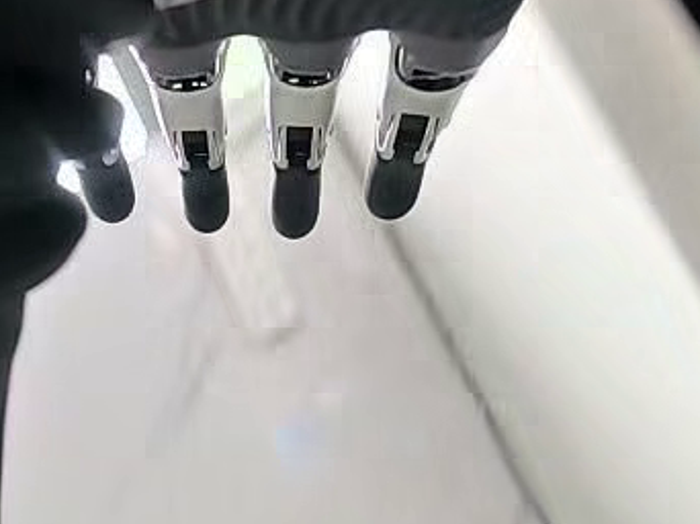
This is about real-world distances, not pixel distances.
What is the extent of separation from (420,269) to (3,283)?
2.381ft

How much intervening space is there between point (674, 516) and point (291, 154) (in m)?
0.316

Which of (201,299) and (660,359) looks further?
(201,299)

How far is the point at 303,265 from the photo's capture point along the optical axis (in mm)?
780

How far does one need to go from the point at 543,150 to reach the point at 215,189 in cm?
17.9

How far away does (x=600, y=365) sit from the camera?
0.364 metres

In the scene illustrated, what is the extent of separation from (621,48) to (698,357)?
0.123m

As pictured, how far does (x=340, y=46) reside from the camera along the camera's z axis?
112mm

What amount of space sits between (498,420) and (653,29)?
0.525 m

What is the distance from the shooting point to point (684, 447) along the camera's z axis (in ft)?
1.038

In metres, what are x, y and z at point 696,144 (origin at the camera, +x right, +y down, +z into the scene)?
(0.128, -0.043, 0.274)

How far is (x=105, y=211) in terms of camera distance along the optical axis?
0.621ft

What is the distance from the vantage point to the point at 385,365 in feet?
2.518

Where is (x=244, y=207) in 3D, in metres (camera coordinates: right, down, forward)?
(-0.127, -0.064, 0.770)

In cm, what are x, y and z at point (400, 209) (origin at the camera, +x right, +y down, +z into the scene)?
(1.2, -1.3, 17.6)

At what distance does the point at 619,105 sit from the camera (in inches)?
10.72

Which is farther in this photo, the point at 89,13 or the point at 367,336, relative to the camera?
the point at 367,336

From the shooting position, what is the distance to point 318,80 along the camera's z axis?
14.2 centimetres

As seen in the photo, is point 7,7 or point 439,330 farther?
point 439,330

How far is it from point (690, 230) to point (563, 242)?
0.072 metres

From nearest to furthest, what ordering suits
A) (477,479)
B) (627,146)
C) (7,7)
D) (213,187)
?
(7,7) → (213,187) → (627,146) → (477,479)

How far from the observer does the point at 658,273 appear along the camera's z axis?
0.273 metres

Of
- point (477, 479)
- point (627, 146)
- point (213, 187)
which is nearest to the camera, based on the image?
point (213, 187)
